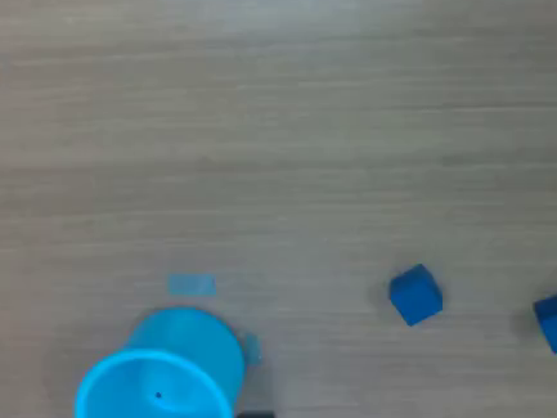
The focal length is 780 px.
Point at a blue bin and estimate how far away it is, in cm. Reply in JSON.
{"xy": [155, 403], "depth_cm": 55.9}
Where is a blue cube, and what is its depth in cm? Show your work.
Location: (414, 293)
Edges: (403, 274), (427, 317)
Size in pixels = sqrt((427 - 403)^2 + (317 - 274)^2) = 49 px
True size ≈ 3.1 cm
Distance = focal length * true size / size in pixels = 780 * 3.1 / 49 = 49.3 cm
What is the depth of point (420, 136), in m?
0.49
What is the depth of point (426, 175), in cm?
50.0
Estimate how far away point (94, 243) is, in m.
0.54
